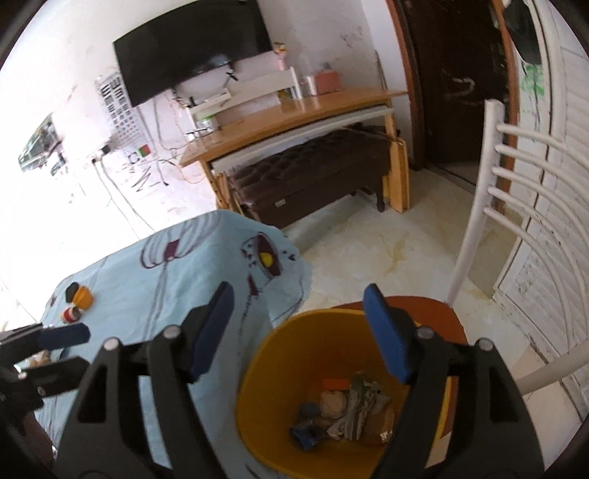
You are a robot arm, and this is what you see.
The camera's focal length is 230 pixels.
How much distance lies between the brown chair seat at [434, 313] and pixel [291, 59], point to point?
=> 159.0cm
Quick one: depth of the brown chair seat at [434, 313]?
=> 42.0cm
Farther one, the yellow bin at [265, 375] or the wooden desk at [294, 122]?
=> the wooden desk
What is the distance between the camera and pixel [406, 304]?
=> 46.0cm
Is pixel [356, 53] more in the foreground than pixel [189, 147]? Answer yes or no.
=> no
